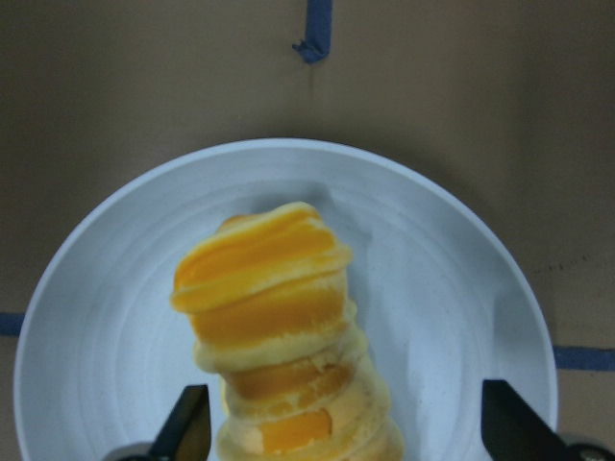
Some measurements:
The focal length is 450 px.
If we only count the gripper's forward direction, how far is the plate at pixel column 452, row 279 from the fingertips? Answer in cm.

Estimated 2.1 centimetres.

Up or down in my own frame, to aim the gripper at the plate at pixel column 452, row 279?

It's up.

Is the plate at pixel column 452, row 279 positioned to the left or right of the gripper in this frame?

right

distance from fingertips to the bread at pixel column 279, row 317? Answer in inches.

Looks like 1.6 inches.

